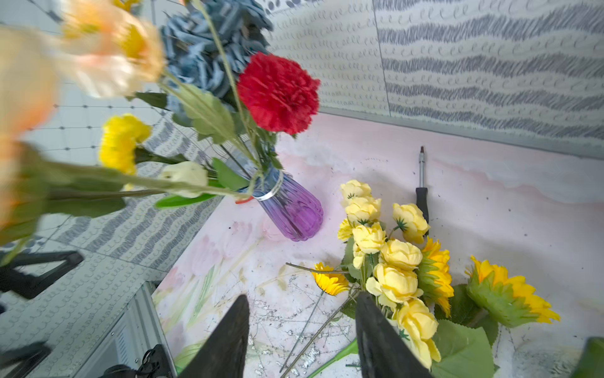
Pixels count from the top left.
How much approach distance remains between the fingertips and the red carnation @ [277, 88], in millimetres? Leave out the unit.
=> 128
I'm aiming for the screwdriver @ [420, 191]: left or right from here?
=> right
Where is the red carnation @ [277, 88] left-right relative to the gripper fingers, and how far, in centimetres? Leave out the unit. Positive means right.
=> -1.9
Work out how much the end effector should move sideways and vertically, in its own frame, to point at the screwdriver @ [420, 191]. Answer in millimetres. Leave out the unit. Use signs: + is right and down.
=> (222, 96)
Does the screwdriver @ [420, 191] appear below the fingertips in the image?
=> no
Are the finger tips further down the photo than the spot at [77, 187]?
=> yes
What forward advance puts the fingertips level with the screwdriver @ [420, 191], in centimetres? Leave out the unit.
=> 28.4
